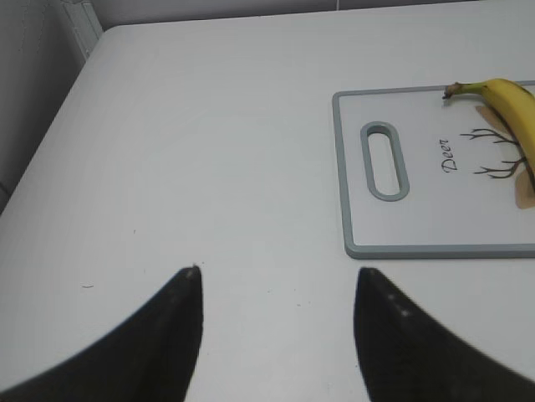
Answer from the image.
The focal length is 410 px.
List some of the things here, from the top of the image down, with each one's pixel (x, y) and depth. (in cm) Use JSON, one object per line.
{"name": "yellow banana", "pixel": [516, 105], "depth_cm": 42.1}
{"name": "white cutting board", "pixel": [448, 210], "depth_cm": 38.8}

